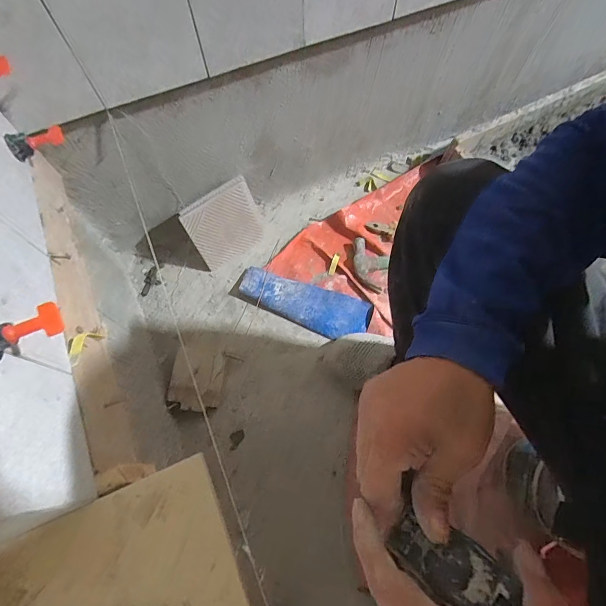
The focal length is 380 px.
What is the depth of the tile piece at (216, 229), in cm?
80.5
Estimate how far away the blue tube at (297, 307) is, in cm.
80.3
